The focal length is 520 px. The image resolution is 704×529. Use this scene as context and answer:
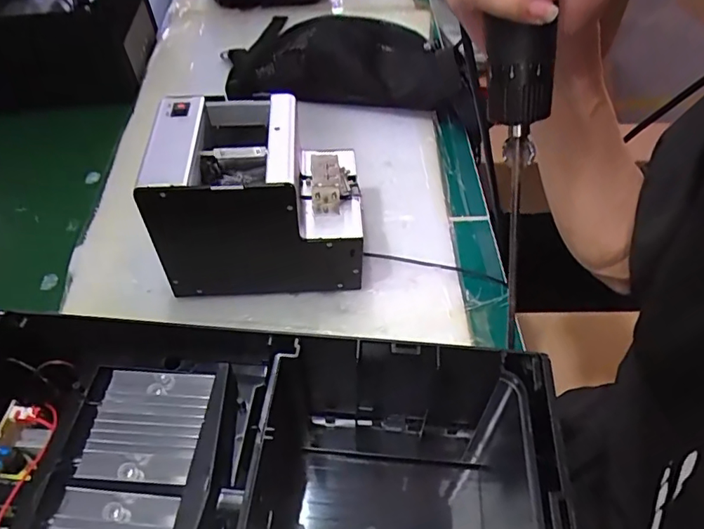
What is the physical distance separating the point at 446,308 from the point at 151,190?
280 mm

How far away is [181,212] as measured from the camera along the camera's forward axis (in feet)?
1.37

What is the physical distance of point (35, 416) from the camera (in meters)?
0.33

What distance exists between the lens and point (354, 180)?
1.672ft

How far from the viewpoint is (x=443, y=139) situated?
667 millimetres

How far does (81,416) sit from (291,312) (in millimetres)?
206

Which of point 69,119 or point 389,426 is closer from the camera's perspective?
point 389,426

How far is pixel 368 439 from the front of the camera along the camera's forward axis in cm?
41.1

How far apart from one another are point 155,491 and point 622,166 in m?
0.37

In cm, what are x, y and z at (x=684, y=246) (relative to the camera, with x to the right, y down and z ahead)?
(20.9, -1.1, 32.7)

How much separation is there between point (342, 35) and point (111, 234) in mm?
370

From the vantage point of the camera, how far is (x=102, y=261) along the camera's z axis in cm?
52.9

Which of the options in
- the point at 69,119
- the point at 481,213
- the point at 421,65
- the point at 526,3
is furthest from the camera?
the point at 69,119

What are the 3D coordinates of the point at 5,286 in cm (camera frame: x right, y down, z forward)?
(-71.9, 4.5, 107.5)

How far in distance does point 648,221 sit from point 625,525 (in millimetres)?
211

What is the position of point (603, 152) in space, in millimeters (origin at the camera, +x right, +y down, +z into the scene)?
(172, -76, 356)

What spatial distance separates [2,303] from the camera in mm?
1093

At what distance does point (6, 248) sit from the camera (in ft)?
3.31

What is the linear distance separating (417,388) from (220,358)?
0.501 ft

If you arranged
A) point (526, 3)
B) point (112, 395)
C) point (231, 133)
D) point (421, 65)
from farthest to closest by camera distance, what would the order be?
point (421, 65)
point (231, 133)
point (112, 395)
point (526, 3)

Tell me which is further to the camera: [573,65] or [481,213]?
[481,213]

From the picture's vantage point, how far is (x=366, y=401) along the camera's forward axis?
1.333ft
